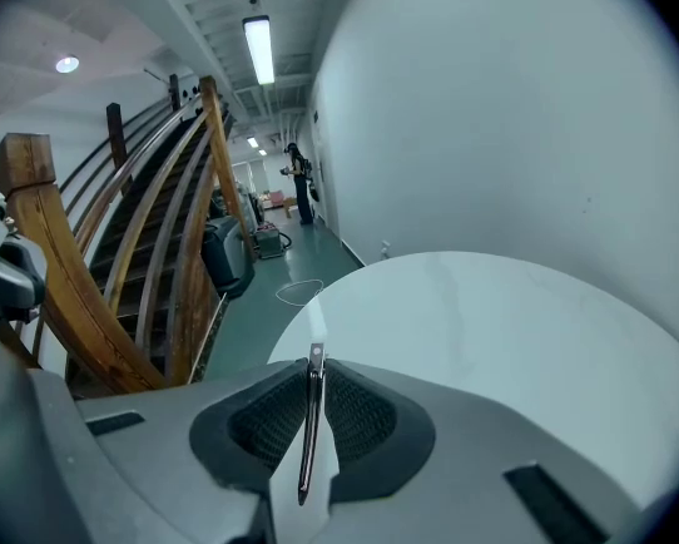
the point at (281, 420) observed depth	7.5 cm.
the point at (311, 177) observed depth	354.1 cm.
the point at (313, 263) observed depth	214.6 cm.
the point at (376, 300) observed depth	29.0 cm.
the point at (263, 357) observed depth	107.4 cm.
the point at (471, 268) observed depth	33.1 cm.
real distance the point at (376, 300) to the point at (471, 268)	20.8 cm.
